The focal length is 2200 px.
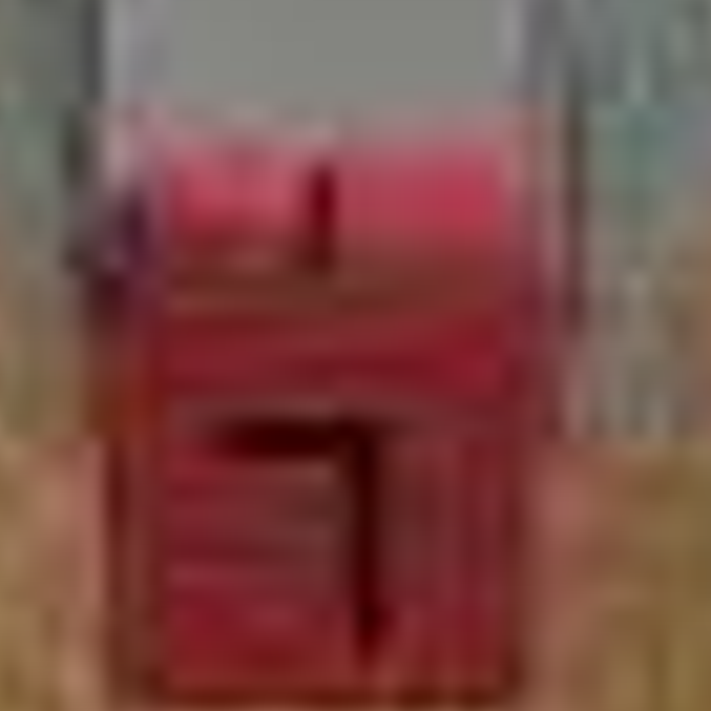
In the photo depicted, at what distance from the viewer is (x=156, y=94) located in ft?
1.333

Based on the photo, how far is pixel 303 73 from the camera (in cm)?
40.5

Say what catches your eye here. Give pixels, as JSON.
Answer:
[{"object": "pink block", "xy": [324, 407]}]

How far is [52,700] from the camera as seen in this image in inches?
12.48

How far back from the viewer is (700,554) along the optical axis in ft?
1.115

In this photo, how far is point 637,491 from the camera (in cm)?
34.9
